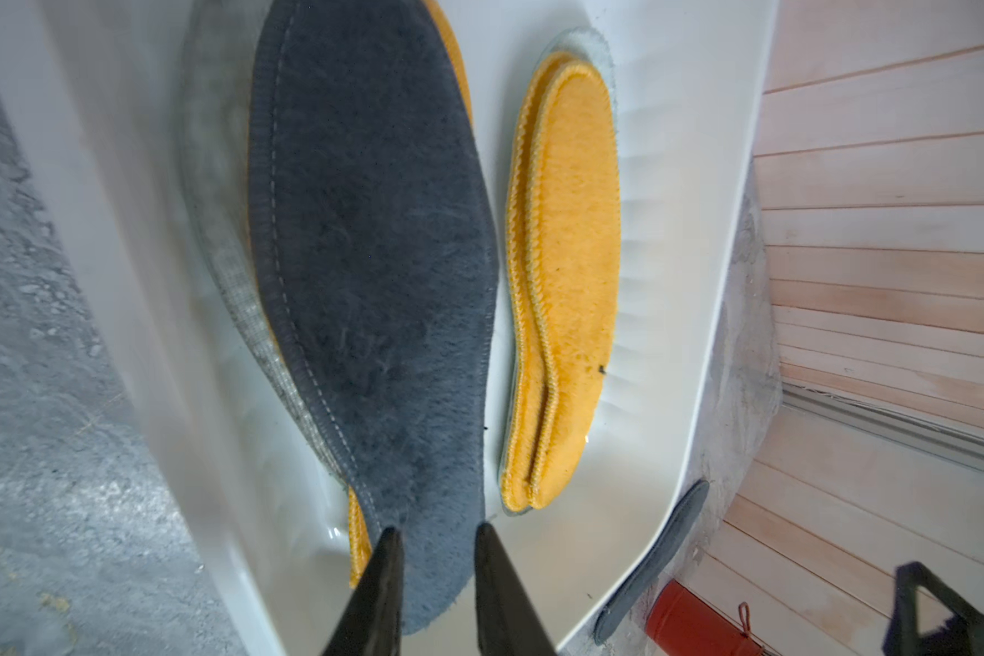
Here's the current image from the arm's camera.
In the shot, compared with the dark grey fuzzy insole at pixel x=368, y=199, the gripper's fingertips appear lower.
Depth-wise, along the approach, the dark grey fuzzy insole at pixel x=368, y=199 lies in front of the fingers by 5 cm.
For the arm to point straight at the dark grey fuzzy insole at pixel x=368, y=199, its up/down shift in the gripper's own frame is 7 cm up.
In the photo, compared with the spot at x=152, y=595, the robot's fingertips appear higher.
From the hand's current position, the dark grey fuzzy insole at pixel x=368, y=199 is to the left.
